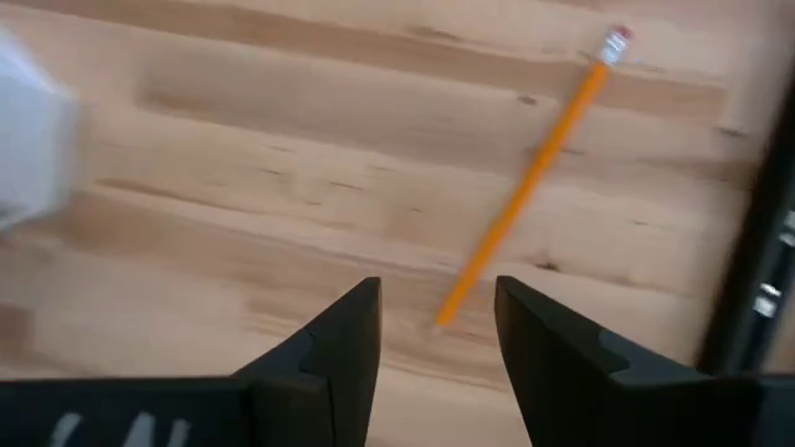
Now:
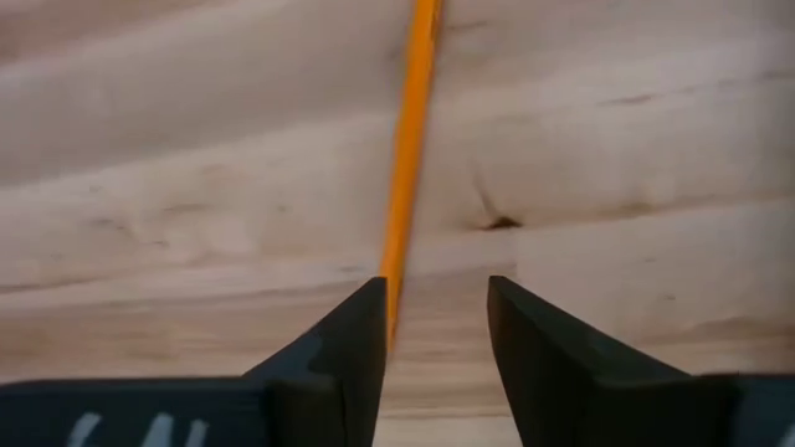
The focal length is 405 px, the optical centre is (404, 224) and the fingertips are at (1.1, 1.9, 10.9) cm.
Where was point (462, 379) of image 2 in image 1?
[482, 357]
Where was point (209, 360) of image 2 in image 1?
[305, 298]
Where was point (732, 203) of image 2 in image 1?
[668, 293]
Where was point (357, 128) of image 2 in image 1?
[485, 179]
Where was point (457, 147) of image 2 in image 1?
[541, 214]
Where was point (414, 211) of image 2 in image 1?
[500, 241]
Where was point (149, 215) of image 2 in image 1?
[315, 182]
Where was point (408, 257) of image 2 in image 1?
[483, 268]
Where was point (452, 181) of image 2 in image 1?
[530, 232]
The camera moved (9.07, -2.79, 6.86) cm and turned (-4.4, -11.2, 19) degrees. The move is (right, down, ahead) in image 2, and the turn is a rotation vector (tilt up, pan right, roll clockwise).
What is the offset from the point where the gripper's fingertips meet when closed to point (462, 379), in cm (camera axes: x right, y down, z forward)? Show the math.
Match in image 1: (482, 357)
Lens distortion: small
With the camera's turn undone = (482, 357) rotated by (4.4, 11.2, -19) degrees = (602, 284)
Parallax in x = 602 - 462 = 140 px
Pixels from centre = 602 - 404 = 198 px
Depth = (focal length · move right - pixels from centre · move ahead) / parallax = (405 · 9.07 - 198 · 6.86) / 140 = (3673.35 - 1358.28) / 140 = 2315.07 / 140 = 16.5 cm
Right of the camera = (x - centre x) · depth / focal length = (462 - 404) · 16.5 / 405 = 2.4 cm
Down from the camera = (y - centre y) · depth / focal length = (379 - 224) · 16.5 / 405 = 6.3 cm
Offset = (right, down, depth) - fingertips = (2.4, 6.3, 16.5) - (1.1, 1.9, 10.9) = (1.3, 4.4, 5.6) cm
Between the fingers? no
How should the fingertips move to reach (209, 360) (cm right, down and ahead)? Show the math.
Match in image 1: (305, 298)
Lens distortion: small
With the camera's turn undone = (305, 298) rotated by (4.4, 11.2, -19) degrees = (409, 280)
Parallax in x = 409 - 209 = 200 px
Pixels from centre = 409 - 404 = 5 px
Depth = (focal length · move right - pixels from centre · move ahead) / parallax = (405 · 9.07 - 5 · 6.86) / 200 = (3673.35 - 34.3) / 200 = 3639.05 / 200 = 18.2 cm
Right of the camera ≈ -8.9 cm
Down from the camera ≈ 6.2 cm
Offset = (right, down, depth) - fingertips = (-8.9, 6.2, 18.2) - (1.1, 1.9, 10.9) = (-10.0, 4.3, 7.3) cm
Between the fingers? no
